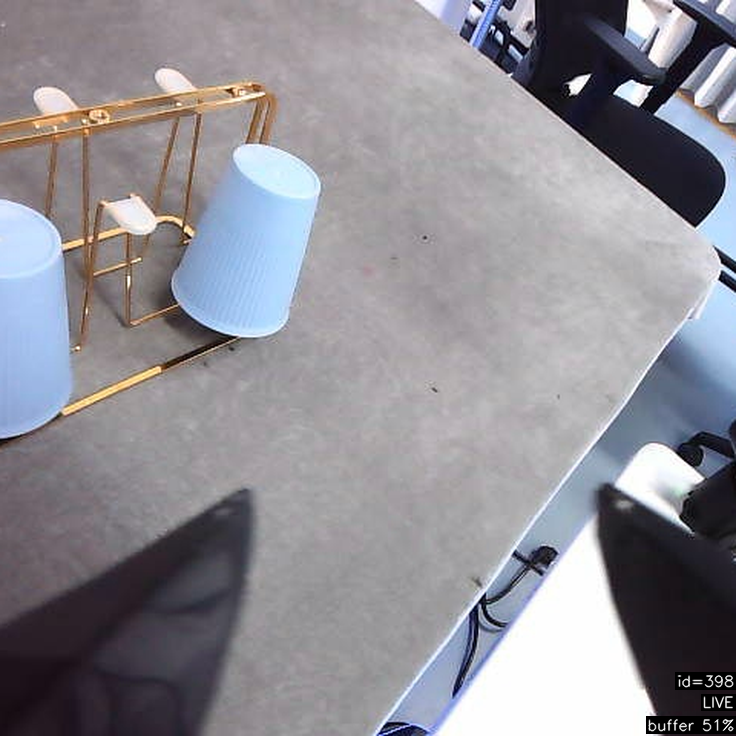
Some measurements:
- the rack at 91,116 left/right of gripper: left
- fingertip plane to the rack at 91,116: 0.270 metres
